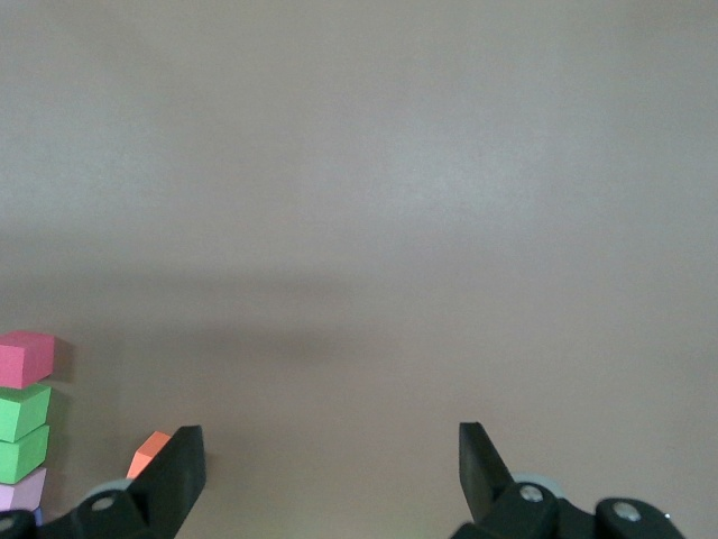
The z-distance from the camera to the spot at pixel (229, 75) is 59.2 cm.
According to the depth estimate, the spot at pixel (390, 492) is 67.2 cm from the camera.
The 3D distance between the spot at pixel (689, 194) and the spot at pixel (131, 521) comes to 72.6 cm.
